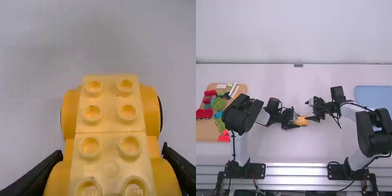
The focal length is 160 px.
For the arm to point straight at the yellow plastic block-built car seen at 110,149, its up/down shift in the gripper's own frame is 2.6 cm up.
